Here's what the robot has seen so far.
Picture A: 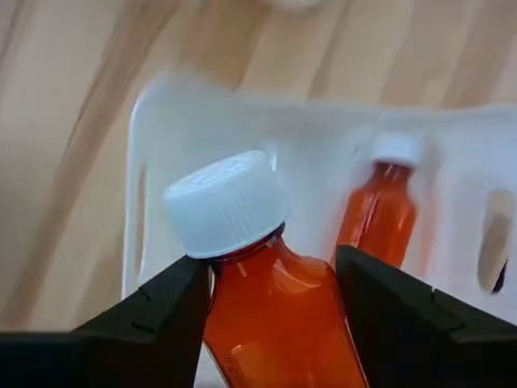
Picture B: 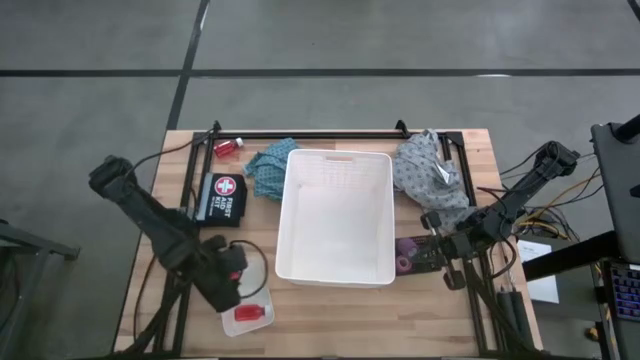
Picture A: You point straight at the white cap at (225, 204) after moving 1.5cm left and 2.4cm up.
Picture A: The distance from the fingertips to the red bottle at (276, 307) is 2.2cm.
